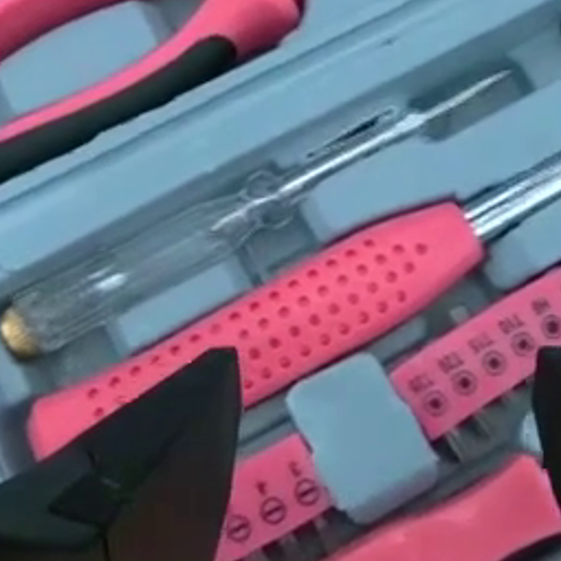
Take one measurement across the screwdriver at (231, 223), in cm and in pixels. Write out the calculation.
Actual size ≈ 12.0 cm
Opposite edges: (4, 338), (461, 107)
Apparent size = √((461 − 4)² + (338 − 107)²) = 512 px
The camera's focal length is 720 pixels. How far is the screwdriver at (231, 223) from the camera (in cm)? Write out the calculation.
Depth = focal length × actual size ÷ apparent size = 720 × 12.0 ÷ 512 = 16.9 cm
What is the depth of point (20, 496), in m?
0.061
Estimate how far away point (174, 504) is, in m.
0.073
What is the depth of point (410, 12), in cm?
17.5
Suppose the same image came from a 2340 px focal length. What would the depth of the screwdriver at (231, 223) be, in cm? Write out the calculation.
Depth = focal length × actual size ÷ apparent size = 2340 × 12.0 ÷ 512 = 54.8 cm
